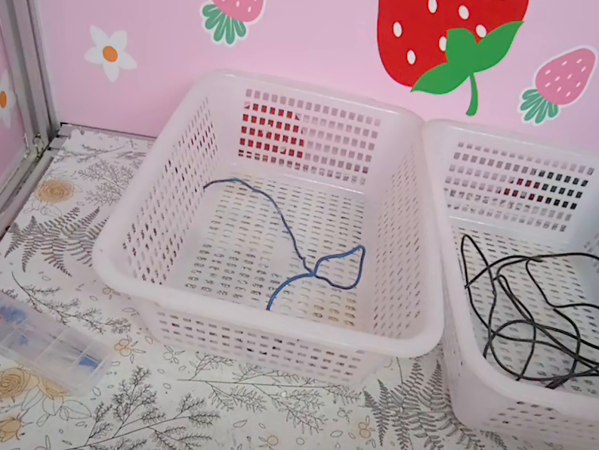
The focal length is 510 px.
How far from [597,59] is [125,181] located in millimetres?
579

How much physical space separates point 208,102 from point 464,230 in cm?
33.4

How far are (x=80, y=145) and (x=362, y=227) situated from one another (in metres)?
0.36

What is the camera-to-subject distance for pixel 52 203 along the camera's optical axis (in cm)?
55.1

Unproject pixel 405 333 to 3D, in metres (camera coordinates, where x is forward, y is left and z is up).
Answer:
(0.404, -0.084, -0.083)

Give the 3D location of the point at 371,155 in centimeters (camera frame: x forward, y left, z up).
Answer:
(62.9, -8.5, 7.5)

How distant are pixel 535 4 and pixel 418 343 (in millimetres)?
441

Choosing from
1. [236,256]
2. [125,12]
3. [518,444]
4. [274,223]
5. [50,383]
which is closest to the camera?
[50,383]

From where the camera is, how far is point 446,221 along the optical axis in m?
0.45

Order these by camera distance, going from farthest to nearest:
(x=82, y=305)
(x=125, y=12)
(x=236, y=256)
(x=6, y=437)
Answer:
(x=125, y=12), (x=236, y=256), (x=82, y=305), (x=6, y=437)

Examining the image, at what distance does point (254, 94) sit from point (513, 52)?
315mm

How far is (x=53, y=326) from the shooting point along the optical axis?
1.362ft

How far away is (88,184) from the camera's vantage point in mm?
584

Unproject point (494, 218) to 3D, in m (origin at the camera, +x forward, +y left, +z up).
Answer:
(0.635, -0.239, 0.004)

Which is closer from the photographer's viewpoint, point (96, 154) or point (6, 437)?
point (6, 437)

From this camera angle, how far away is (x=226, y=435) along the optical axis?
1.271 feet

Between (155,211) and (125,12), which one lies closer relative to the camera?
(155,211)

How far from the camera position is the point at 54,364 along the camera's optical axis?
39.1 cm

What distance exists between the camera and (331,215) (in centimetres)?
60.7

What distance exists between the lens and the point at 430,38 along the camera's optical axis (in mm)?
633

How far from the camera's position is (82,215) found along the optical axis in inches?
21.46

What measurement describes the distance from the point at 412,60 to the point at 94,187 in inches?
16.01
